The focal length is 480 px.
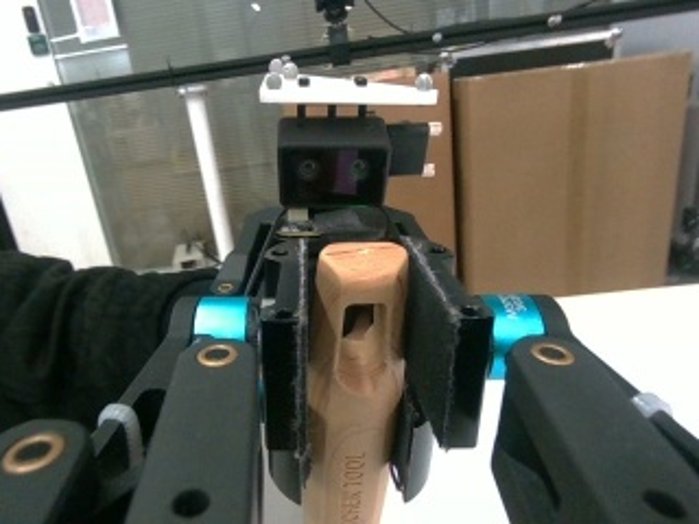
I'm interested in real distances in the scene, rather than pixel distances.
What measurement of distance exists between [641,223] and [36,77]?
113.62 inches

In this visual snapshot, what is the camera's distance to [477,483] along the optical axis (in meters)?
0.339

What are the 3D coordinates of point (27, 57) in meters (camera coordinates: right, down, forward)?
(-1.683, -1.070, 2.317)

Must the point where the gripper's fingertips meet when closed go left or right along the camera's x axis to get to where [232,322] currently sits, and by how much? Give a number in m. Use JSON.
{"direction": "left", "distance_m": 0.020}

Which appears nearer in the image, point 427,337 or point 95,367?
point 427,337

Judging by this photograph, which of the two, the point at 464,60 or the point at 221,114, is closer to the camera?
the point at 464,60

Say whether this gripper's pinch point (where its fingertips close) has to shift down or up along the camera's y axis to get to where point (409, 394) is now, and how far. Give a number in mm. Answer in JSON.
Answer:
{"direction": "down", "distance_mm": 21}

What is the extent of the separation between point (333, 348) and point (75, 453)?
0.052 meters

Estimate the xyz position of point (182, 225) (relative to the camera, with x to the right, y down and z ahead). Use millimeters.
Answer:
(-916, -197, 2524)

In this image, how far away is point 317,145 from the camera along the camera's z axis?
0.616ft

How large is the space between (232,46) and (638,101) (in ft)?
5.765

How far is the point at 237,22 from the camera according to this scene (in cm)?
227.8

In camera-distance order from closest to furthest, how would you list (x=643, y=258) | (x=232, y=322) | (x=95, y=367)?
(x=232, y=322) < (x=95, y=367) < (x=643, y=258)

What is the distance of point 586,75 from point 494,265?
2.302 ft

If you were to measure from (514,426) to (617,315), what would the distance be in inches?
21.35

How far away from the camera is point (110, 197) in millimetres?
2493

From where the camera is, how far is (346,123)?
19.6 cm

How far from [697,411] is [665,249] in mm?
1741

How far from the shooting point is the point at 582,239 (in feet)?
5.939

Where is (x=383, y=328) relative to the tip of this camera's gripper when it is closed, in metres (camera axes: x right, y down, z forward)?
(0.008, 0.007, -0.013)

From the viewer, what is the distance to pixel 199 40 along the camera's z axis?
2.301 m

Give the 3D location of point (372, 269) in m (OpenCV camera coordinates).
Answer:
(0.004, 0.002, 0.096)

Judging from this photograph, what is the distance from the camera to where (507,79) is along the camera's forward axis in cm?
162.5

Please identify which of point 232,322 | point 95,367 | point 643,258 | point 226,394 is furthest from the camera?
point 643,258

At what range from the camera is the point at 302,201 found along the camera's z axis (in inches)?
8.07

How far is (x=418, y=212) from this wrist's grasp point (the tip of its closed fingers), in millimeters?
1681
